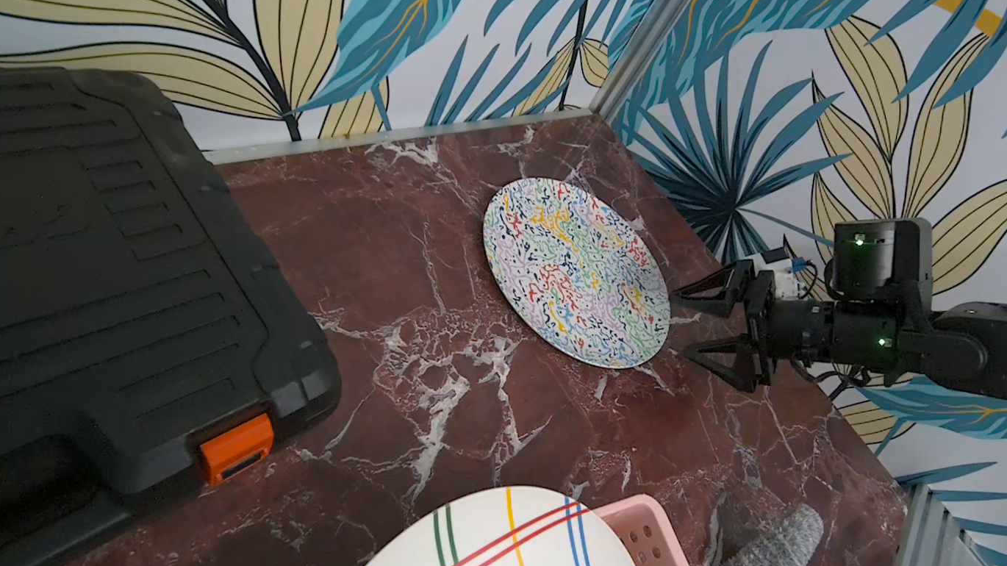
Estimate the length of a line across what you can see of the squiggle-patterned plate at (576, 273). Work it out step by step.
Actual size ≈ 25.5 cm
Edges: (497, 193), (656, 353)
Apparent size = √((656 − 497)² + (353 − 193)²) = 226 px
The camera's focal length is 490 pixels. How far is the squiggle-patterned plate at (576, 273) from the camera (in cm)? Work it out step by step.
Depth = focal length × actual size / apparent size = 490 × 25.5 / 226 = 55.3 cm
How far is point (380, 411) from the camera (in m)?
0.39
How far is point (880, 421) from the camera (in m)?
0.72
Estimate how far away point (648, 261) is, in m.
0.66
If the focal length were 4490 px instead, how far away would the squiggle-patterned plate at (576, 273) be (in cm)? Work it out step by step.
Depth = focal length × actual size / apparent size = 4490 × 25.5 / 226 = 506.6 cm
